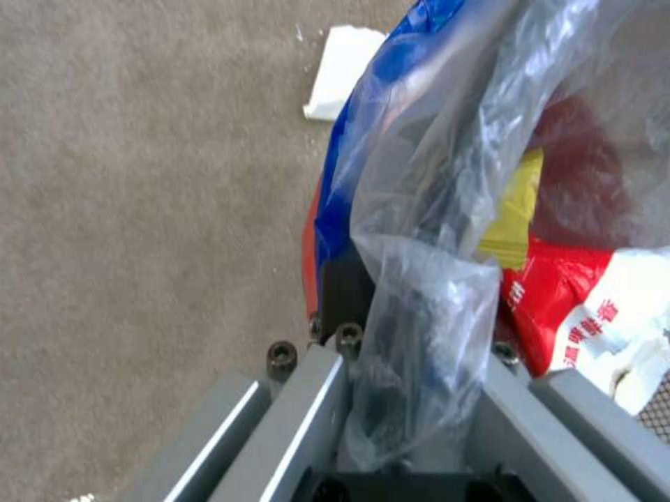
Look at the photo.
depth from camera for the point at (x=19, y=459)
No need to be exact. 0.36 meters.
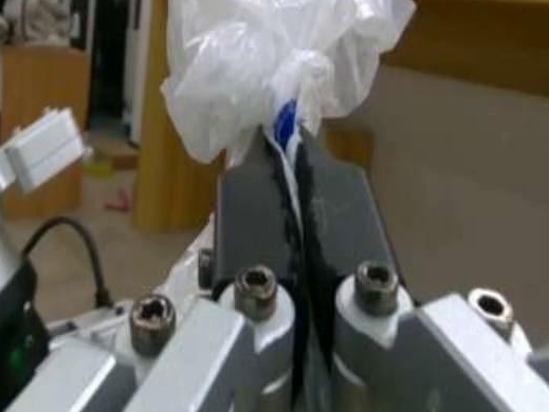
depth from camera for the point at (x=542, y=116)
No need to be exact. 1.30 meters.
